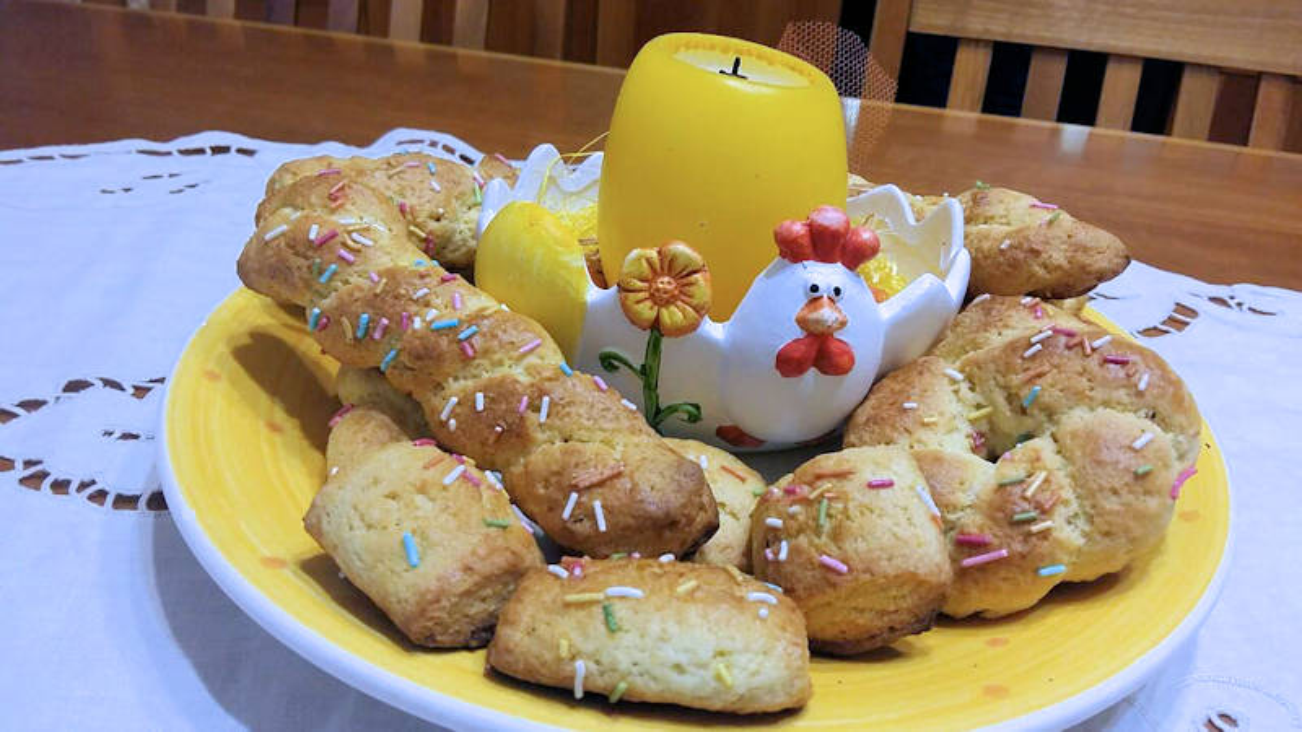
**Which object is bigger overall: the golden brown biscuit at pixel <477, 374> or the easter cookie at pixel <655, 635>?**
The golden brown biscuit.

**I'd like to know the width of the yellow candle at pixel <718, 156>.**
Approximately 6.2 cm.

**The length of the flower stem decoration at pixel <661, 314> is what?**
Approximately 4.9 cm.

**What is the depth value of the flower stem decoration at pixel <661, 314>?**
Approximately 44.8 cm.

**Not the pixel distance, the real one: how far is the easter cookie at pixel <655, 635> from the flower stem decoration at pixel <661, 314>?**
Approximately 10.5 cm.

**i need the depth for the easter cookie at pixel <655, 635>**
Approximately 37.2 cm.

